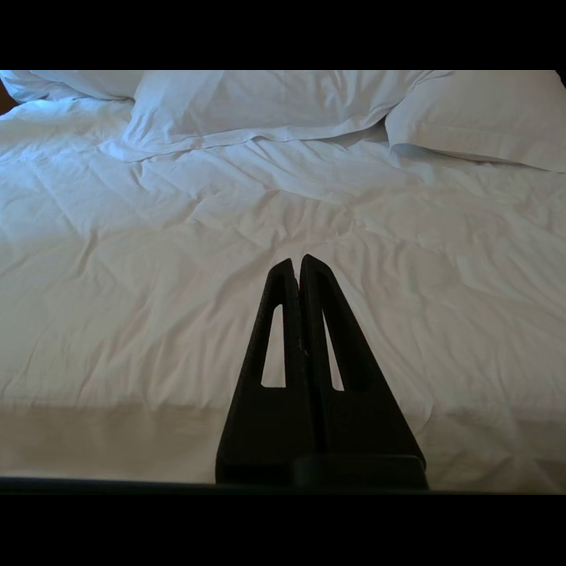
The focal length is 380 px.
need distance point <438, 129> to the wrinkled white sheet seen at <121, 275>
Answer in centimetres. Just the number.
67.8
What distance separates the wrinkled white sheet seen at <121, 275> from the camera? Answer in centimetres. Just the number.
56.2
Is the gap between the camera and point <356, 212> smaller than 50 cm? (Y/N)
N
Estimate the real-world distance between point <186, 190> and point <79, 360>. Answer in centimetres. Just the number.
41.0
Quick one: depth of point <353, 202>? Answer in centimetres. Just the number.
72.3
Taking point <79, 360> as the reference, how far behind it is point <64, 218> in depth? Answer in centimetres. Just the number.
20.7
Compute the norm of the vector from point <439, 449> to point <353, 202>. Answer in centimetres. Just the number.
44.4
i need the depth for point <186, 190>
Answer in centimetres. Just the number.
75.2
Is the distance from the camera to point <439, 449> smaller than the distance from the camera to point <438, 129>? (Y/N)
Y
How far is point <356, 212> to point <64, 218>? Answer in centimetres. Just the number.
53.7
